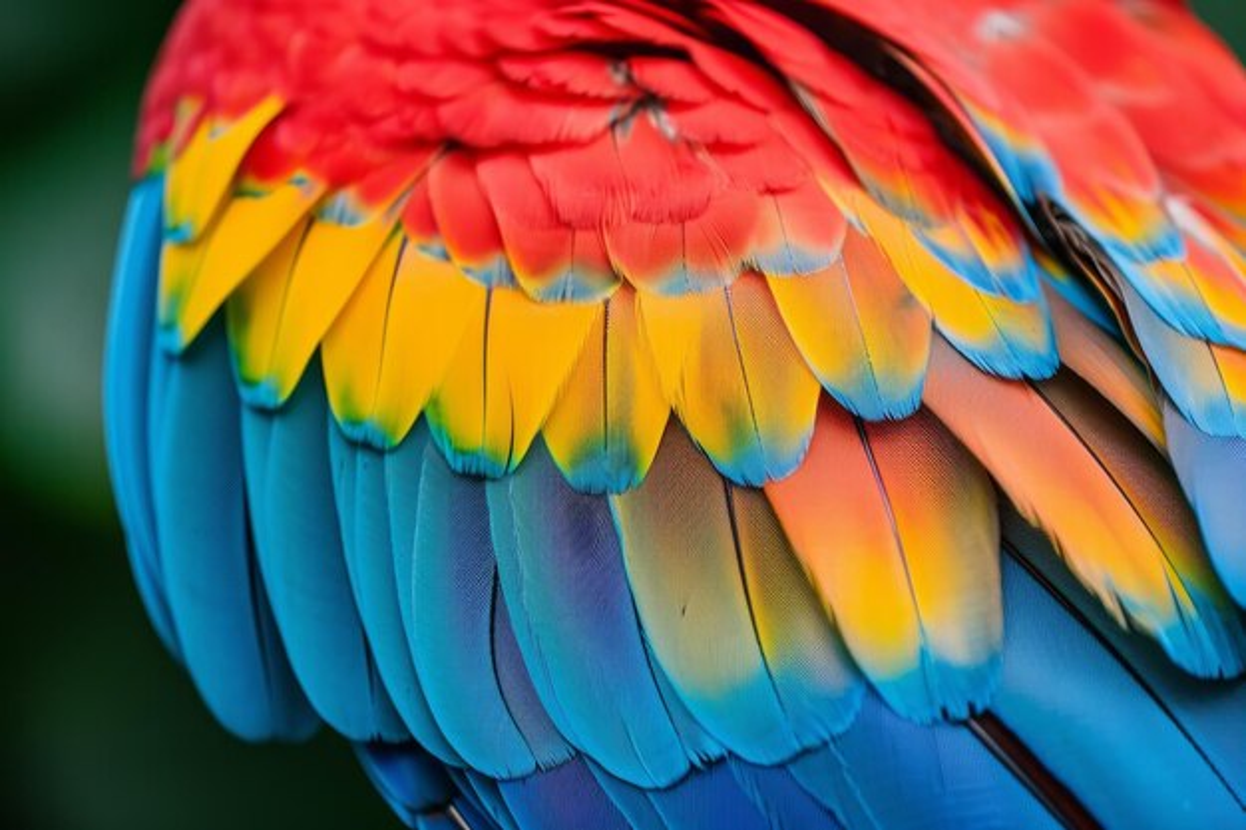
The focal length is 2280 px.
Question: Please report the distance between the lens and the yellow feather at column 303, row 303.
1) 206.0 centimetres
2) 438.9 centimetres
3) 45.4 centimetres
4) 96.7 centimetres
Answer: 3) 45.4 centimetres

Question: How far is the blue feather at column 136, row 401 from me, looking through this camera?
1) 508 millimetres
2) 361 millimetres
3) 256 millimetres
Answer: 1) 508 millimetres

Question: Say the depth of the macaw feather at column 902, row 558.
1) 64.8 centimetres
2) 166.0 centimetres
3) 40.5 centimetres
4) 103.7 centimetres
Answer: 3) 40.5 centimetres

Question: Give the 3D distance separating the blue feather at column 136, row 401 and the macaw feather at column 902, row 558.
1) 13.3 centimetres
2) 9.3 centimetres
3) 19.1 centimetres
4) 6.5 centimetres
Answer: 3) 19.1 centimetres

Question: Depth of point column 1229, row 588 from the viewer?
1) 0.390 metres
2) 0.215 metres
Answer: 1) 0.390 metres

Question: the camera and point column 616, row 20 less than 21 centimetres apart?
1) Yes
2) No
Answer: 2) No

